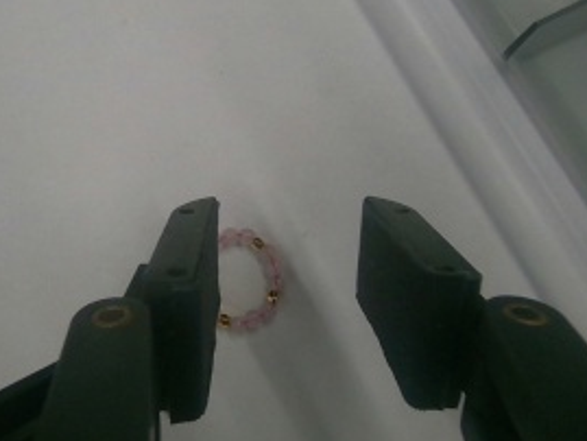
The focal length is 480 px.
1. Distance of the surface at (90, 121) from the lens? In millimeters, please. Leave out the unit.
132
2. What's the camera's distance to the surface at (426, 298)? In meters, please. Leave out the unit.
0.073
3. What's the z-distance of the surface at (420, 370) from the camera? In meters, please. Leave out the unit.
0.075
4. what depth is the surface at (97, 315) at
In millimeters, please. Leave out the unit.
67
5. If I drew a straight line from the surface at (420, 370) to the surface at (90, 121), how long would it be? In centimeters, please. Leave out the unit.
10.9
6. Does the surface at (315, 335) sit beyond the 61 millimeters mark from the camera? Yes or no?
yes
